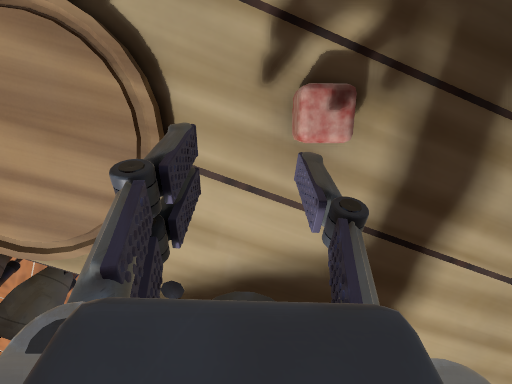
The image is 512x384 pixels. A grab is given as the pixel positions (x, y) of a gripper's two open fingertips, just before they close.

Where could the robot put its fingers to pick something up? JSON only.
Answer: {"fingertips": [[275, 104], [359, 124]]}

